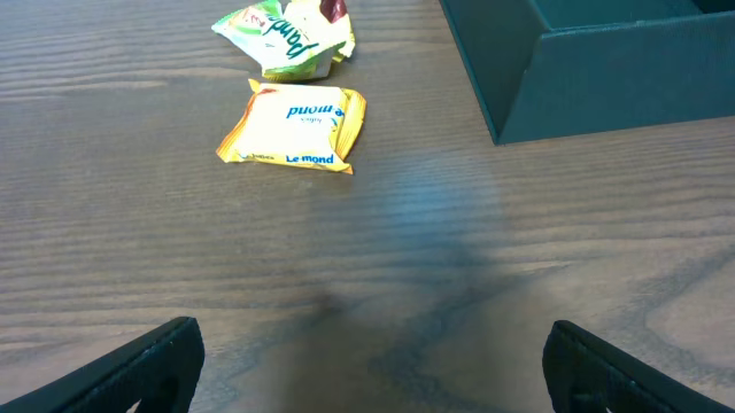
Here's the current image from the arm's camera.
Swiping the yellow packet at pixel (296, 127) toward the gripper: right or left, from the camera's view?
right
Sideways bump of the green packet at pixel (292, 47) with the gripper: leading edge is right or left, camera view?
left
